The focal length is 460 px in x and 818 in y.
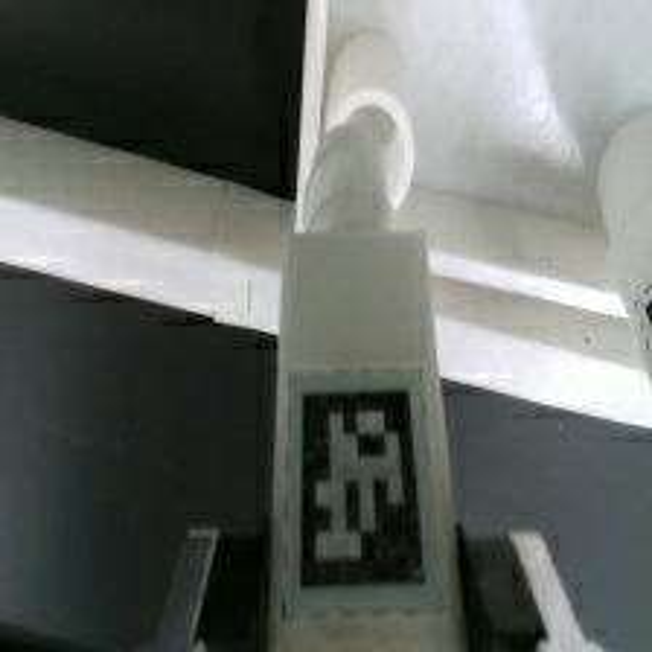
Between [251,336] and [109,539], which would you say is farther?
[109,539]

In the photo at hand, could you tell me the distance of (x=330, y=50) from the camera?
184 millimetres

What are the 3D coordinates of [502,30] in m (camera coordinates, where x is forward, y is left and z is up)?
(0.178, -0.066, 0.063)

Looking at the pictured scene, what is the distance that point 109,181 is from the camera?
0.203 metres

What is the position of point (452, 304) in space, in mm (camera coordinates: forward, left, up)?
(200, -53, 4)

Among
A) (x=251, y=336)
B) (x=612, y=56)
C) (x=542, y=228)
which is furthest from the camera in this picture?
(x=251, y=336)

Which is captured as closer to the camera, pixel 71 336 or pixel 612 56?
pixel 612 56

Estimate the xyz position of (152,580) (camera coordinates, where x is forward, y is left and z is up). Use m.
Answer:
(0.366, 0.141, -0.116)

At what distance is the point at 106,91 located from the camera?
0.650ft

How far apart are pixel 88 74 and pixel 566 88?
19.7cm

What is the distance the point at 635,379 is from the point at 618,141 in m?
0.064

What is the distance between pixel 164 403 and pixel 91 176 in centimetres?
10.3

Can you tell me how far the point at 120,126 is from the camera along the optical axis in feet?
0.673

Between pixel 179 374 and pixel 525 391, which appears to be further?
pixel 179 374

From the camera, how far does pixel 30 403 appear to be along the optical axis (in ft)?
0.941

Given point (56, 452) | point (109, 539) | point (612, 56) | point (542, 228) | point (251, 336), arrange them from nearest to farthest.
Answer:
1. point (612, 56)
2. point (542, 228)
3. point (251, 336)
4. point (56, 452)
5. point (109, 539)

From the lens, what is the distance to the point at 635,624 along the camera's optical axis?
357 mm

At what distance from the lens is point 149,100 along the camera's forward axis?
19.9 centimetres

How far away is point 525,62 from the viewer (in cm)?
18.2

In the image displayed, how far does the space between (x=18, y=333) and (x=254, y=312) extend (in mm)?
155

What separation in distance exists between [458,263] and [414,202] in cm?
2.5

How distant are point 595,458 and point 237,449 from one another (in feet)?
0.727

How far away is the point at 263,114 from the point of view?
0.199 metres
